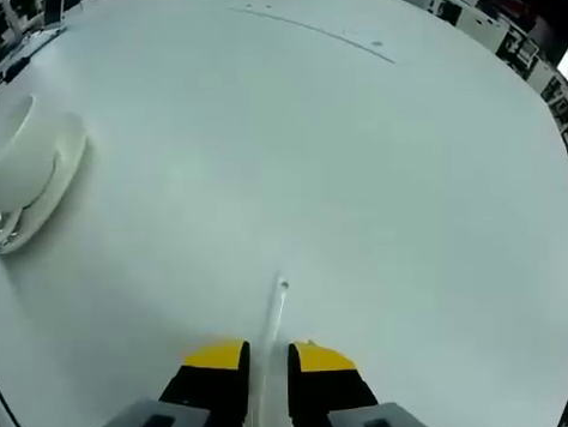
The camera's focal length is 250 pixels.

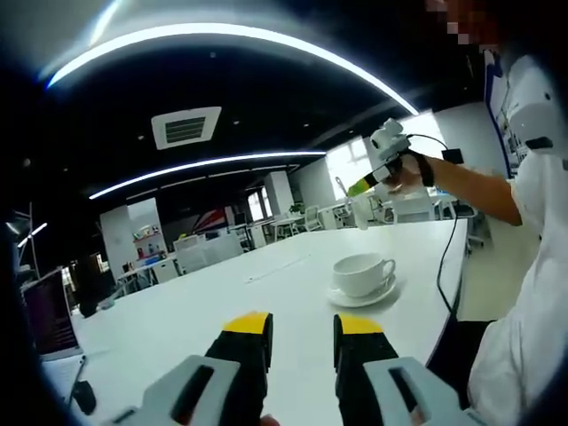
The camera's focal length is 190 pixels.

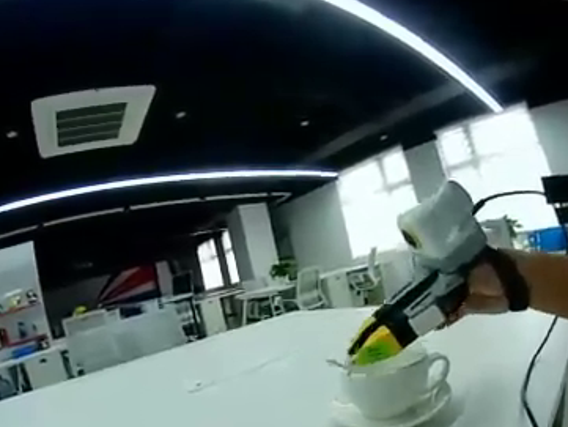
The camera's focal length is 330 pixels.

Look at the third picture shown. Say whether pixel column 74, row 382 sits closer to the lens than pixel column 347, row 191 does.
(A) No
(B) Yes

B

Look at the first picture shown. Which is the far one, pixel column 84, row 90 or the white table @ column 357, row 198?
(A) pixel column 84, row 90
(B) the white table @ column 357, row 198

A

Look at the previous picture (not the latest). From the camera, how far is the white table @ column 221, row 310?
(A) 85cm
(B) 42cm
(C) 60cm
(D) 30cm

B

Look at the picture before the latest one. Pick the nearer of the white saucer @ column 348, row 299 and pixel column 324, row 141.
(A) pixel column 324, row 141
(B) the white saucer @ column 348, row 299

B

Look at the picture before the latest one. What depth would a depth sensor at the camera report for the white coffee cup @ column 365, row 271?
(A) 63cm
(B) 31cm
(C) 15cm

B

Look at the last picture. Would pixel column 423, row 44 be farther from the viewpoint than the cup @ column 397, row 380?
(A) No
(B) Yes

B

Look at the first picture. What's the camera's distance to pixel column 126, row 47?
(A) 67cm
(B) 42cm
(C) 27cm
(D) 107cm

C

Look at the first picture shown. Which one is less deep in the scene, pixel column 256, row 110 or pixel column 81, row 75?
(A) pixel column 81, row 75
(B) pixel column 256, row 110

B

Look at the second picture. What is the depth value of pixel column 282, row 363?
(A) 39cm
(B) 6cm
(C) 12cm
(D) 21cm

D

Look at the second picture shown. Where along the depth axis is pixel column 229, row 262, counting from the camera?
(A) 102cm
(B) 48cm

A

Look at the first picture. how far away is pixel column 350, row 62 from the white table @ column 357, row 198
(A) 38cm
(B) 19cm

B

